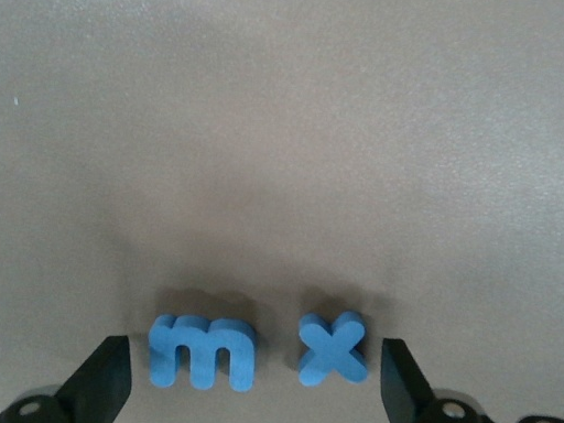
Q1. ok so pixel (191, 76) and pixel (449, 353), which one is further away from the camera in this shot
Answer in a sentence.
A1. Of pixel (191, 76) and pixel (449, 353), the more remote from the camera is pixel (449, 353).

Q2. Pixel (95, 261) or pixel (457, 419): which one is nearer the camera? Answer in a sentence.
A2. Depth-wise, of pixel (95, 261) and pixel (457, 419), the nearer is pixel (457, 419).

Q3. I'd like the distance from the camera to pixel (19, 394). Report lengths in cm. A rough figure will do. Answer in a sentence.
A3. Pixel (19, 394) lies at roughly 16 cm from the camera.

Q4. Compute the depth of pixel (108, 125) in camera coordinates. Report lengths in cm. A rough figure will do. Answer in a sentence.
A4. Pixel (108, 125) has a depth from the camera of 13 cm.

Q5. Depth reading at pixel (524, 190)? Report lengths in cm. A rough figure will do. Answer in a sentence.
A5. The estimated depth of pixel (524, 190) from the camera is 14 cm.

Q6. Please estimate how far pixel (524, 190) lies from pixel (191, 76). Report lengths in cm. A rough figure will do. Answer in a sentence.
A6. The actual distance between pixel (524, 190) and pixel (191, 76) is close to 11 cm.

Q7. Give me the direct distance from pixel (108, 125) to pixel (449, 353). Report lengths in cm. A rough figure will do. Answer in a sentence.
A7. Measured in 3D, the distance from pixel (108, 125) to pixel (449, 353) is 14 cm.

